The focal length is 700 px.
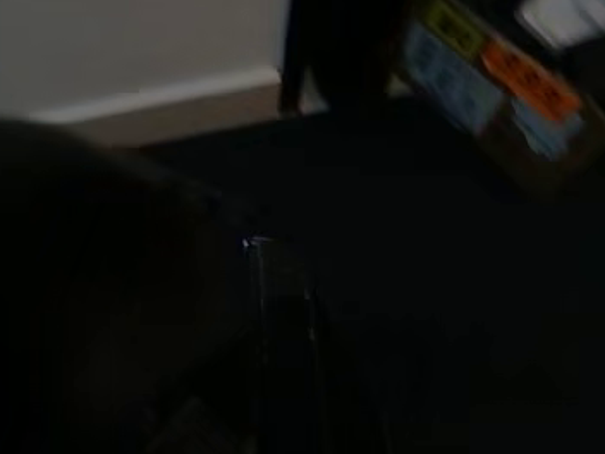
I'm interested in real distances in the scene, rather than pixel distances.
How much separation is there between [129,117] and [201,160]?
0.11 m

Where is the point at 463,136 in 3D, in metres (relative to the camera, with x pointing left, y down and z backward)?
(-0.201, -0.115, -0.888)

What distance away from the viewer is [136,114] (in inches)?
30.91

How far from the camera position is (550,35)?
76.4cm

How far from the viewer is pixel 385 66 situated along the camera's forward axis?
0.89m

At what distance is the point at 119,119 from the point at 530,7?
47.5 cm

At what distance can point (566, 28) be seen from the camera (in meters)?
0.77

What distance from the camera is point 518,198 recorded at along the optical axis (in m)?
0.86

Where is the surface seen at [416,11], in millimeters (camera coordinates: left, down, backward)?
(-132, -251, -801)

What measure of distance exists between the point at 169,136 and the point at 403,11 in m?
0.32

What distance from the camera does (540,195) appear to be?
2.770 ft

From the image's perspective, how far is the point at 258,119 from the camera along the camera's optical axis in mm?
868

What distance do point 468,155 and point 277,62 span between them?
0.27 meters

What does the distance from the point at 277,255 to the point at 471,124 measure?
0.79 meters

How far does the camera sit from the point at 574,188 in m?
0.87

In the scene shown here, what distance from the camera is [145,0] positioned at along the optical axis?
2.120 ft

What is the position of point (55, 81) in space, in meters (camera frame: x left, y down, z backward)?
(0.261, -0.153, -0.706)
